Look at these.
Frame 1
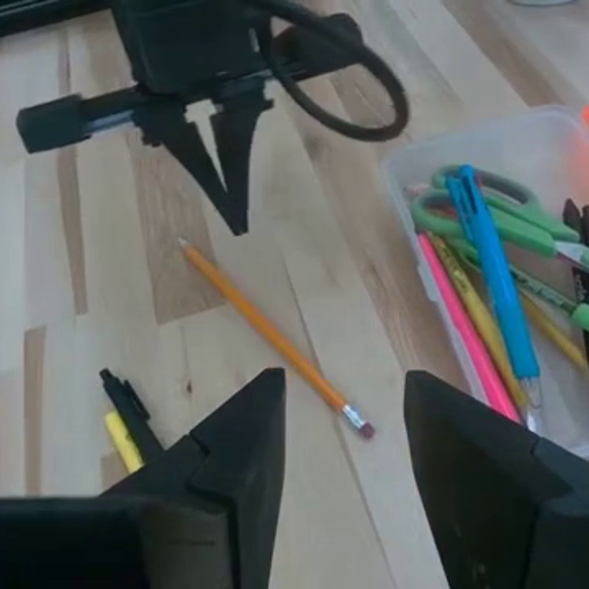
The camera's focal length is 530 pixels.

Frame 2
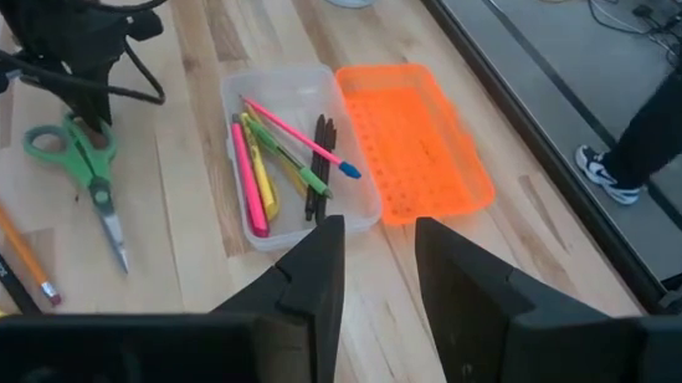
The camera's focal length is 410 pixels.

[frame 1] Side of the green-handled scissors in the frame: right.
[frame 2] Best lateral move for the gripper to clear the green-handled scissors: right.
